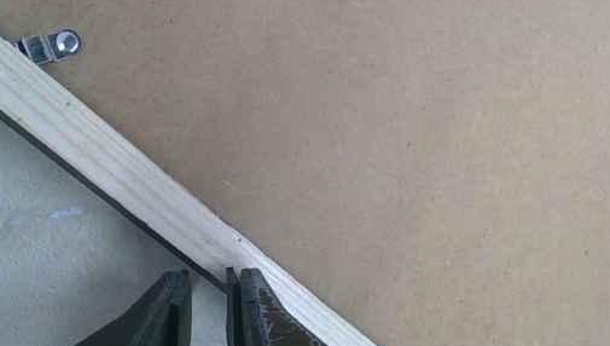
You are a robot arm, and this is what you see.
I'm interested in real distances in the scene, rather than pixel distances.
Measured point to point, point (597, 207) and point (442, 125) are 9.2 centimeters apart.
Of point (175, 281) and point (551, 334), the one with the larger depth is point (551, 334).
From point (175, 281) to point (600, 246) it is 19.9 centimeters.
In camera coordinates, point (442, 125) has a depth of 20.3 centimeters.
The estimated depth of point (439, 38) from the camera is 20.5 centimeters.
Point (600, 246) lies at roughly 24.4 centimeters from the camera.
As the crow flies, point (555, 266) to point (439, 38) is 10.8 centimeters.
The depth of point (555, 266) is 22.9 centimeters.
